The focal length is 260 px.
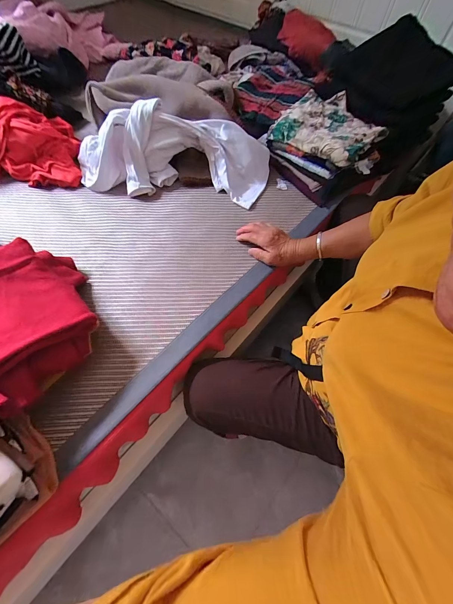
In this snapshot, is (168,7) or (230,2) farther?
(168,7)

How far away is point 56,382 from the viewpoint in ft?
1.379

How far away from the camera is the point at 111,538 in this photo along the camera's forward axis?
0.648m

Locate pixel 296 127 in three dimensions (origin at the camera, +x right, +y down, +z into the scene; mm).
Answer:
(167, -418, 620)

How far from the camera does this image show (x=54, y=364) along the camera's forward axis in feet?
1.238

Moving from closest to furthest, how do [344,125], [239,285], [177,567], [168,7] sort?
[177,567]
[239,285]
[344,125]
[168,7]

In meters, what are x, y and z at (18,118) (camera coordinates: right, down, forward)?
(-0.492, -0.432, 0.611)

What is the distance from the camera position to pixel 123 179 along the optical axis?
0.672 meters

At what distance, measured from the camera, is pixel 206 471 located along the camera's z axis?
0.744m

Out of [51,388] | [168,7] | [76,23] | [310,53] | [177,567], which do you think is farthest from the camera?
[168,7]

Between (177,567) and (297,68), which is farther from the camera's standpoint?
(297,68)

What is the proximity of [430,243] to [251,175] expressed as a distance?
21.14 inches

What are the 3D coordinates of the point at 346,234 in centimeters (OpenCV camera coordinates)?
(22.2, -12.5, 47.9)

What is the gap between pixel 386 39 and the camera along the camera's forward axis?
0.606m

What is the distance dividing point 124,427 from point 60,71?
114.9 cm

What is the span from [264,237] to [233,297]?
0.147m

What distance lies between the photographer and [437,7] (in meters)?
0.707

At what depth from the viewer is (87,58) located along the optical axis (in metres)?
0.957

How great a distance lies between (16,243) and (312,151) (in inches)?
24.54

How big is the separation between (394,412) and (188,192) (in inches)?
25.75

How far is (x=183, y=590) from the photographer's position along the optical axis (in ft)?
0.438

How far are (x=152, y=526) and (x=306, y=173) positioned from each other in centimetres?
99.0

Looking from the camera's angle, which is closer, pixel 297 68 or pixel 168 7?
pixel 297 68
